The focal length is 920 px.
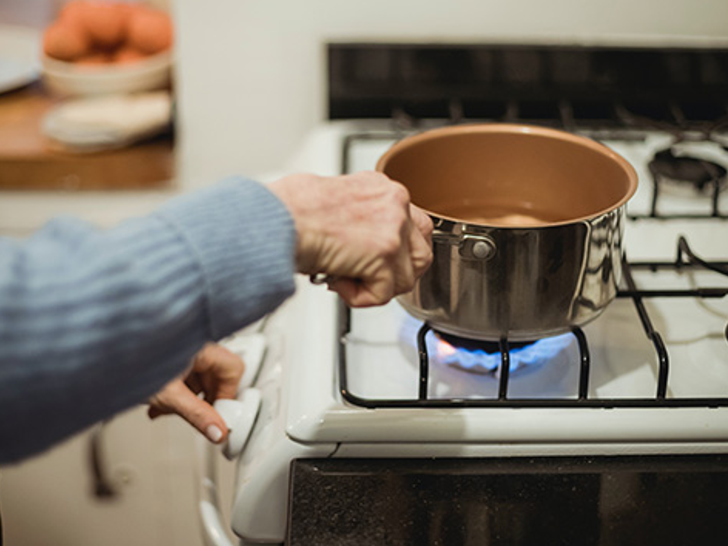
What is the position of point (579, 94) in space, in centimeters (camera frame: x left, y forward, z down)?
(-26, 112, -22)

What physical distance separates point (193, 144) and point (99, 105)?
18 cm

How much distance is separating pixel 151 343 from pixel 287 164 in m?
0.72

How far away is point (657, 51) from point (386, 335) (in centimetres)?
55

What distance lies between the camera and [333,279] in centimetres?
59

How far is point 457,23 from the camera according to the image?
3.59ft

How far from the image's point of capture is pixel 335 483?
25.2 inches

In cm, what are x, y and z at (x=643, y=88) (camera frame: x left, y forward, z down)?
(-34, 111, -22)

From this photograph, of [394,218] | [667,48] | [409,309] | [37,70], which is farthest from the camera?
[37,70]

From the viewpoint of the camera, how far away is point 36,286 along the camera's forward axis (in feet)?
1.41

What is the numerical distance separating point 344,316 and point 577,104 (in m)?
0.51

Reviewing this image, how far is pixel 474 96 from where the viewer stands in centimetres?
112

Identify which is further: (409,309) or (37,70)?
(37,70)

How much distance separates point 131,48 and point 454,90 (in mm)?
536

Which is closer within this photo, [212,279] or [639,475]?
[212,279]

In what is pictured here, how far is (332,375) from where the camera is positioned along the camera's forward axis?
71 cm

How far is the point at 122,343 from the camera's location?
17.6 inches

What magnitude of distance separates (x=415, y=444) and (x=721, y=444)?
0.73ft

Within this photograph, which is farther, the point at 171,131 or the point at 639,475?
the point at 171,131

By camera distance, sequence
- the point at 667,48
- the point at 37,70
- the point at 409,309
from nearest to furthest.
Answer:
the point at 409,309 < the point at 667,48 < the point at 37,70

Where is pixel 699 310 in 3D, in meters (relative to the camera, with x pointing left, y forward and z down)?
(-0.29, 0.81, 0.03)

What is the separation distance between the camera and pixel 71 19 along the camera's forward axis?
135 centimetres

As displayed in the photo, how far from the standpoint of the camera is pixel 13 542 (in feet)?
4.45
